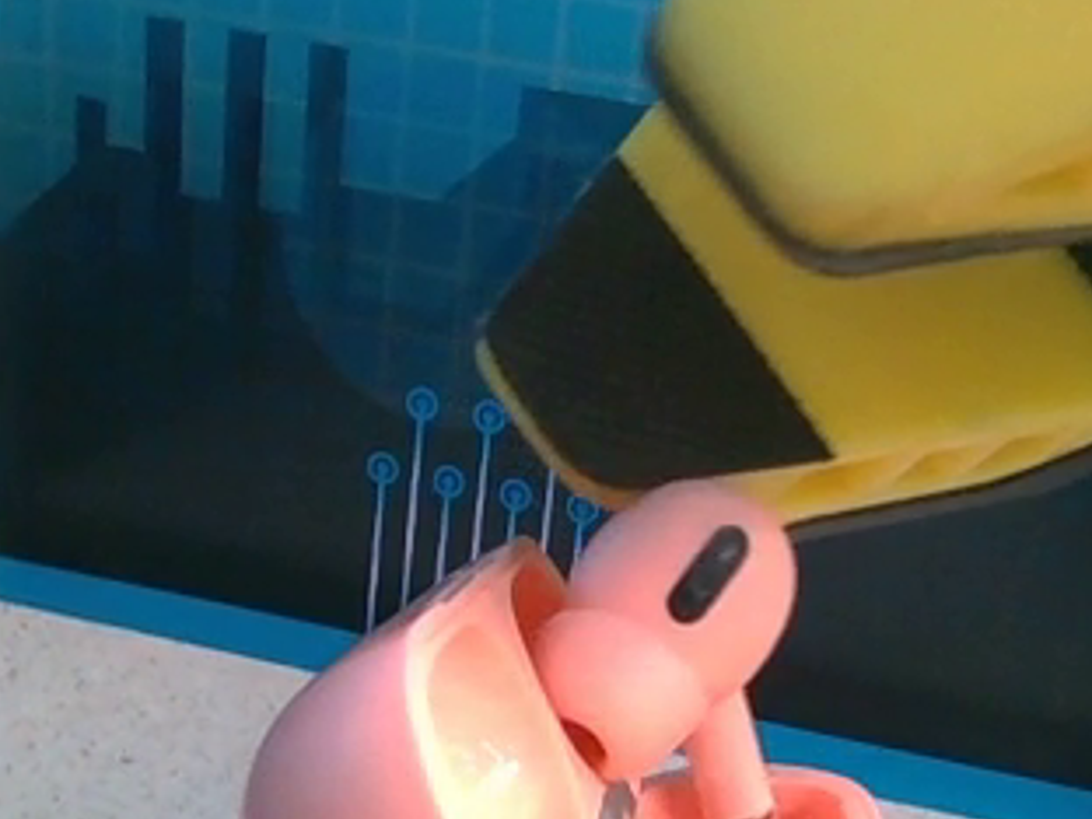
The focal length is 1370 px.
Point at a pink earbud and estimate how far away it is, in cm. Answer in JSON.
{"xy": [684, 586], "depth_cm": 9.2}
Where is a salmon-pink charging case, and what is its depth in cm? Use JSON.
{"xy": [418, 796], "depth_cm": 6.0}
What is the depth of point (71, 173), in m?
0.70
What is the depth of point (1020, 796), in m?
0.71
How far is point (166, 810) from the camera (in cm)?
55.4
